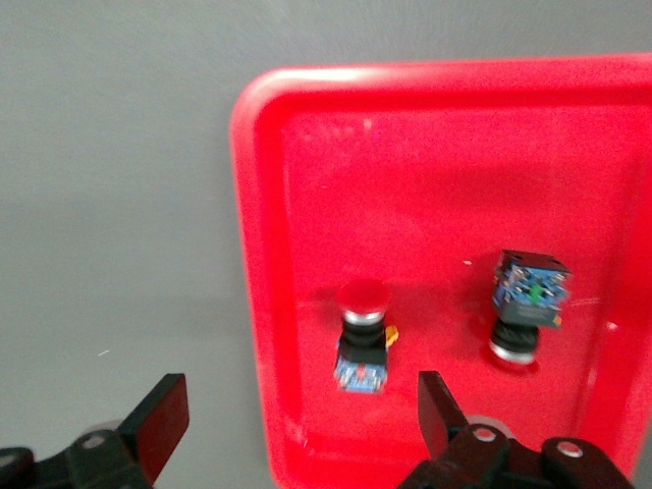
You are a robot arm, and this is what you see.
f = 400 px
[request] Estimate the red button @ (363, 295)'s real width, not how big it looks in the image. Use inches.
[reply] approximately 1.4 inches
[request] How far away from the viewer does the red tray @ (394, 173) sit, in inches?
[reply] approximately 9.8 inches
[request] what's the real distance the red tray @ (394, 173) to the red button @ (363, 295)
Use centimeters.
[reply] approximately 8.5 centimeters
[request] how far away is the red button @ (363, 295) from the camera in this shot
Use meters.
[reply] approximately 0.271 meters
